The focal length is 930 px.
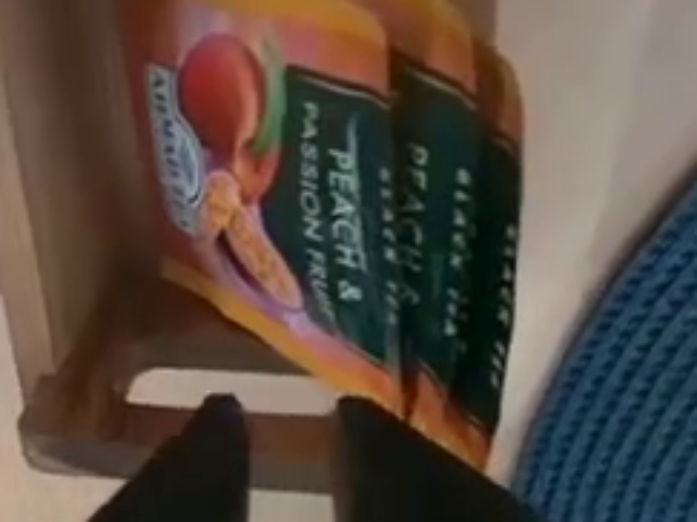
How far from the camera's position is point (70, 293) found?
158mm

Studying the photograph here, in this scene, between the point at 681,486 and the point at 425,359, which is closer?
the point at 425,359

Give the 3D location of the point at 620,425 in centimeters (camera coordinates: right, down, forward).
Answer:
(5.8, 3.6, 21.3)

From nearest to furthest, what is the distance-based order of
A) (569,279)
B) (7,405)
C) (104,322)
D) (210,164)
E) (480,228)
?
(480,228) → (210,164) → (104,322) → (569,279) → (7,405)

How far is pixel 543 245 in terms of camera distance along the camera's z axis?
19.6 centimetres

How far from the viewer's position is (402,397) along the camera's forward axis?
5.60 inches

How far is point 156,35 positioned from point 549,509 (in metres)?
0.14

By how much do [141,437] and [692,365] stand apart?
11.6 cm

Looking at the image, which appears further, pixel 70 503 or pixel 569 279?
pixel 70 503

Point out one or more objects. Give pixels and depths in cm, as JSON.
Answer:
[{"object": "peach tea packets", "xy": [328, 182], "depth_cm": 13.8}]

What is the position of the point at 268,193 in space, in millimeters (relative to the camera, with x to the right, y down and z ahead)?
(-13, -10, 145)

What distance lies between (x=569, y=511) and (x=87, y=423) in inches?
4.85

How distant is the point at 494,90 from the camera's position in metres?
0.12

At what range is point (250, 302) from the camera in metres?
0.16

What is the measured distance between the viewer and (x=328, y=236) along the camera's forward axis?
0.14 m

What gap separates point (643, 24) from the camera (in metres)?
0.17

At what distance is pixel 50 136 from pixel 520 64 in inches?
3.40

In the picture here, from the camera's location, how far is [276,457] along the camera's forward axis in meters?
0.15
